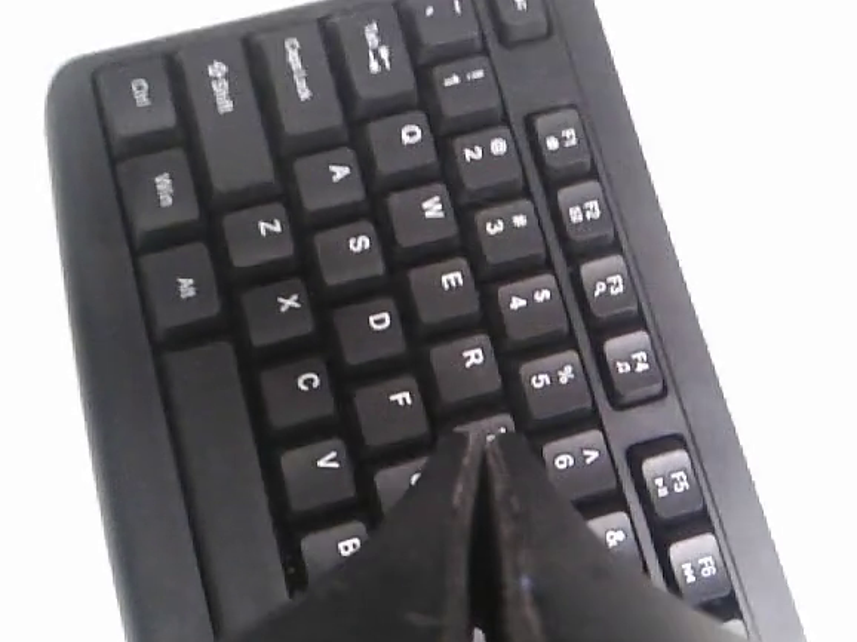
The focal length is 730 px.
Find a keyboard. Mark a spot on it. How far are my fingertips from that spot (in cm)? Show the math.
Where the fingertips would meet: at (483, 525), depth ~ 12.0 cm
Keyboard: at (364, 230), depth ~ 17.2 cm
Ahead = object depth - fingertip depth = 17.2 - 12.0 = 5.2 cm
Right of the fingertips ~ -2.7 cm
Down from the fingertips ~ -5.5 cm
Straight-line distance = sqrt(ahead**2 + right**2 + down**2) = sqrt(5.2**2 + (-2.7)**2 + (-5.5)**2) = 8.0 cm
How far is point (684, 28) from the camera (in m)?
0.207
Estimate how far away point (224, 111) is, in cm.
17.5
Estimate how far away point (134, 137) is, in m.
0.174
